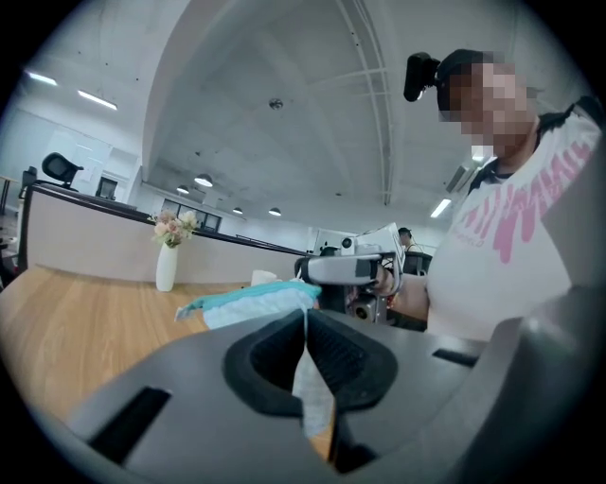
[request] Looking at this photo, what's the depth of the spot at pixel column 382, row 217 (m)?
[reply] 4.717 metres
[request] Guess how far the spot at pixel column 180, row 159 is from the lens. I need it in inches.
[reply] 142.1 inches
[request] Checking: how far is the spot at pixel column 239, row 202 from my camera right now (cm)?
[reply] 624.5 centimetres
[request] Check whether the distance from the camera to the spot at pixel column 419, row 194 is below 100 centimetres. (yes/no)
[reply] No
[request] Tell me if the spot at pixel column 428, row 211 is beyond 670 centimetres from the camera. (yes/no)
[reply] No
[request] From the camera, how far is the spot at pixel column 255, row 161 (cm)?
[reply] 390.0 centimetres
